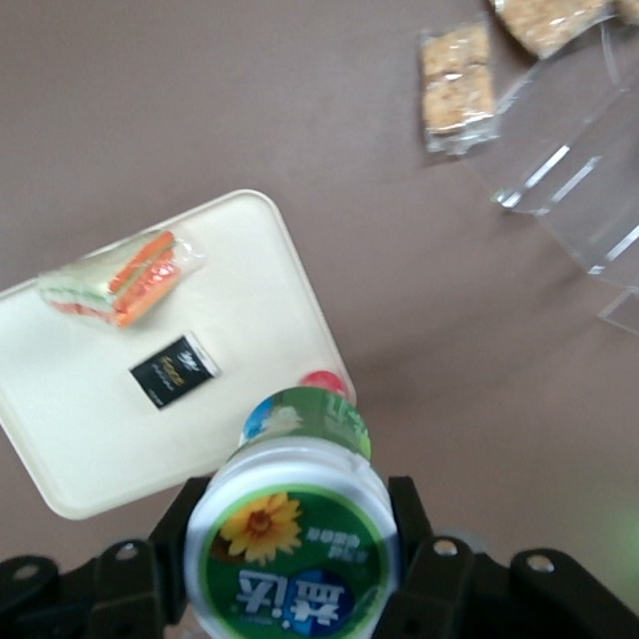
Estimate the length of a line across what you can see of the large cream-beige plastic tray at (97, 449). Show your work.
Physical size ≈ 38.4 cm
Edges: (2, 426), (311, 292)
Size in the image = √((311 - 2)² + (426 - 292)²) = 337 px
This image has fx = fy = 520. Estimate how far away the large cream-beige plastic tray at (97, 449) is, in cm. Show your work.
Distance from the camera = focal length × physical size / size in the image = 520 × 38.4 / 337 = 59.3 cm
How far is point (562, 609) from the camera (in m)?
0.086
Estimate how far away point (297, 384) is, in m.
0.557
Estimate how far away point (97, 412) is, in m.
0.571
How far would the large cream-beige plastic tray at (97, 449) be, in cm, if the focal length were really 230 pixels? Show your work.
Distance from the camera = focal length × physical size / size in the image = 230 × 38.4 / 337 = 26.2 cm
